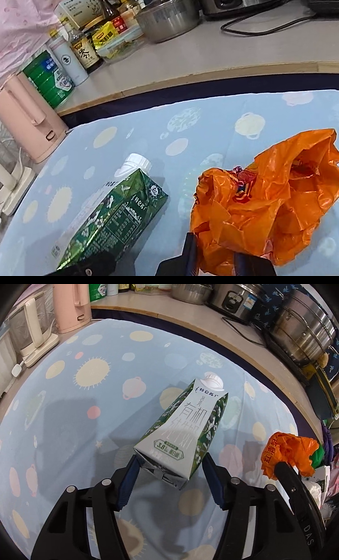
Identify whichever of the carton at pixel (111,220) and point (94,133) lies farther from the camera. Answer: The farther one is point (94,133).
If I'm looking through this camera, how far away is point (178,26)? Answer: Roughly 62.4 centimetres.
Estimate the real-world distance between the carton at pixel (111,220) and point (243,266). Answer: Approximately 13.2 centimetres.
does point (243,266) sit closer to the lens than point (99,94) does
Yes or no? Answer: yes
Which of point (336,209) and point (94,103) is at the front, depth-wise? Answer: Point (336,209) is nearer.
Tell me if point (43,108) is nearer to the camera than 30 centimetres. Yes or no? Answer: no
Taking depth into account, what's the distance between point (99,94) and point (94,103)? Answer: Just about 2.6 centimetres.
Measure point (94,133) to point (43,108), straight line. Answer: Roughly 24.4 centimetres in a straight line.
